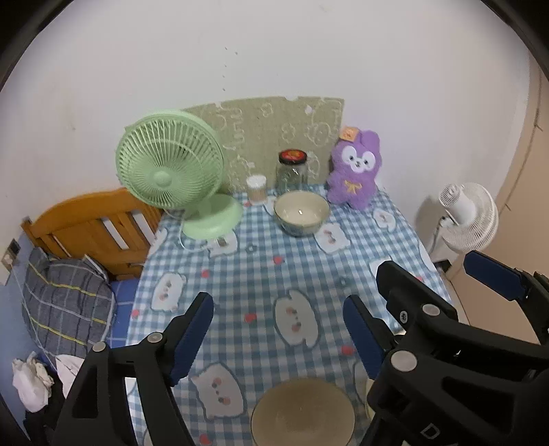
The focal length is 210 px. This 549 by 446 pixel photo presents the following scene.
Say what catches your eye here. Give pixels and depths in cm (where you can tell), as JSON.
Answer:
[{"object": "small swab jar", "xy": [256, 189], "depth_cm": 54.0}, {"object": "black lid", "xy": [293, 156], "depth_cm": 48.8}, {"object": "purple plush toy", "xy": [355, 168], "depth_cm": 49.7}, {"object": "green desk fan", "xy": [172, 172], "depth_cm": 31.2}, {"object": "wooden bed headboard", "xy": [93, 230]}, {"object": "white fan", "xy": [468, 216]}]

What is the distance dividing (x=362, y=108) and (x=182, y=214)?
59.7 cm

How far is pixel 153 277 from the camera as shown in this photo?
42.9 cm

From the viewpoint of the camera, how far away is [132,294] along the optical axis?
0.710m

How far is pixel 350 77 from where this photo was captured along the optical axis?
15.54 inches

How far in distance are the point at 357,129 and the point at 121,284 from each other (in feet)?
3.550

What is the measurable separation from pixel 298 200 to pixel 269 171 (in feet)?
0.496

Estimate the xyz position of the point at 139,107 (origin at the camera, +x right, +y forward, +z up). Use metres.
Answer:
(-0.356, 0.378, 0.344)

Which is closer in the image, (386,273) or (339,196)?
(386,273)

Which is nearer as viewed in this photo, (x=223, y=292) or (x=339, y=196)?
(x=223, y=292)

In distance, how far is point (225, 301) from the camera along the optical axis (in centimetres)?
39.4

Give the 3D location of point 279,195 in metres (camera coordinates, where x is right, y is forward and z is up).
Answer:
(0.008, 0.551, 0.117)

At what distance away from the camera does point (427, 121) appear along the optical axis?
47.7 cm

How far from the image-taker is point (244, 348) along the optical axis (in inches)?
12.92

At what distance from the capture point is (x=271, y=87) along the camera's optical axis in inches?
16.29

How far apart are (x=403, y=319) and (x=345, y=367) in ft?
0.973

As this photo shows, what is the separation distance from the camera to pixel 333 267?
0.438 meters

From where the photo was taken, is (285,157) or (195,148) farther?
(285,157)
